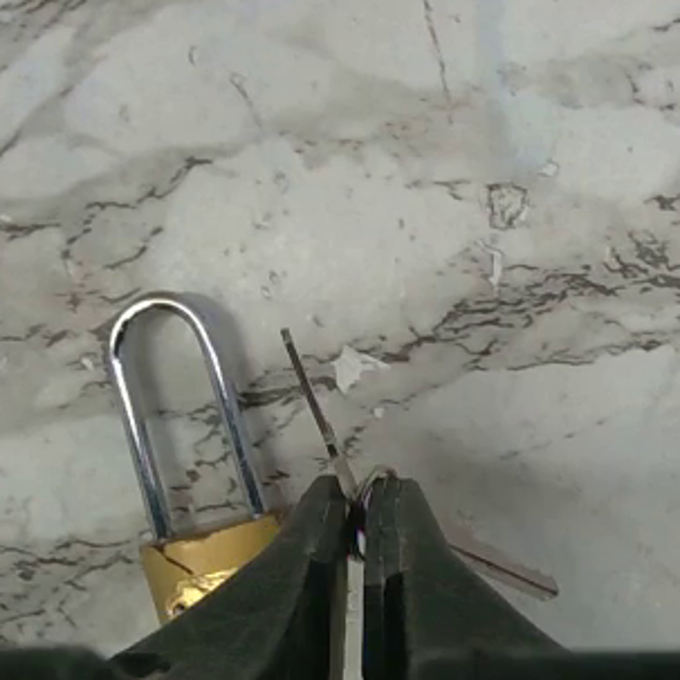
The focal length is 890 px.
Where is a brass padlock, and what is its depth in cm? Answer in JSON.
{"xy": [187, 566], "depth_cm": 17.0}
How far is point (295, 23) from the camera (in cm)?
17.1
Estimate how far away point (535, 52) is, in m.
0.164
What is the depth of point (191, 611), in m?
0.091
